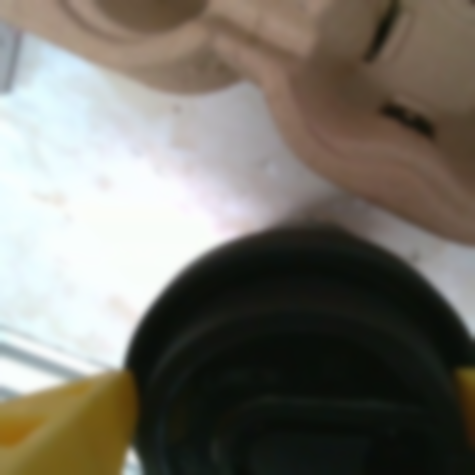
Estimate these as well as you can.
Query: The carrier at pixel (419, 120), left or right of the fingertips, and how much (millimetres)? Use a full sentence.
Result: With respect to the gripper tips, the lateral displacement of the carrier at pixel (419, 120) is 45mm right.
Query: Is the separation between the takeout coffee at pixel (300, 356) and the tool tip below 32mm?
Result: yes
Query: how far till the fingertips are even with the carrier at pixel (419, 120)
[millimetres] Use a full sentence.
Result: Moving straight along its axis, the tool tip reaches the level of the carrier at pixel (419, 120) after 73mm.
